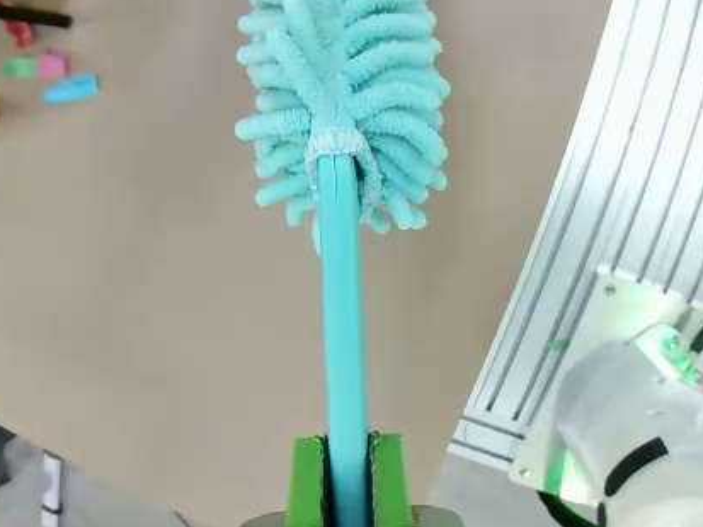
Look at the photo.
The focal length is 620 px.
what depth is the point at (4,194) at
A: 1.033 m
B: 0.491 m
B
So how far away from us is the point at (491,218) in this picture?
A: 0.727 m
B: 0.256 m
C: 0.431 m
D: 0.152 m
C
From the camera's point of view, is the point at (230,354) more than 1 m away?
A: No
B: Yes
A
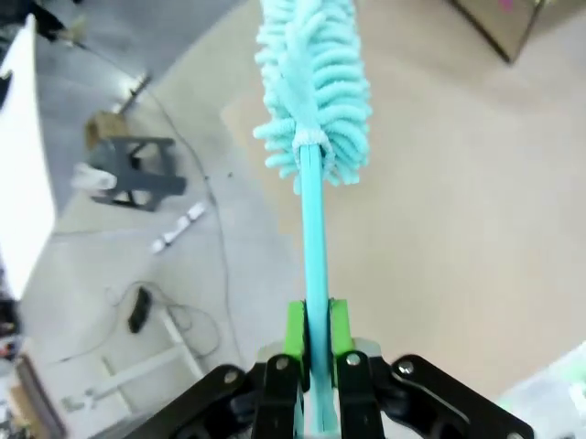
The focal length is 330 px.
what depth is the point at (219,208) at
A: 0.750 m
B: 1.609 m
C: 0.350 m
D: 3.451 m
B
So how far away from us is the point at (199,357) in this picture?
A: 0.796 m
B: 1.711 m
B
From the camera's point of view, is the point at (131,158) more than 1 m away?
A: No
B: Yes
B
